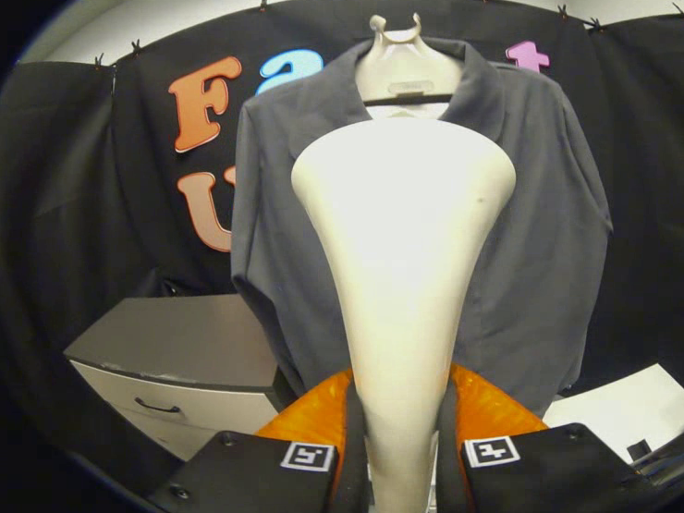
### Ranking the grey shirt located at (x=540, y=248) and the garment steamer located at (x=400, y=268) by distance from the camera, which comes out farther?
It's the grey shirt.

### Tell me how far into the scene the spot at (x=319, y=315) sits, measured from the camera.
It's 0.321 metres away.

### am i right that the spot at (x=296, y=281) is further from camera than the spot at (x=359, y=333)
yes

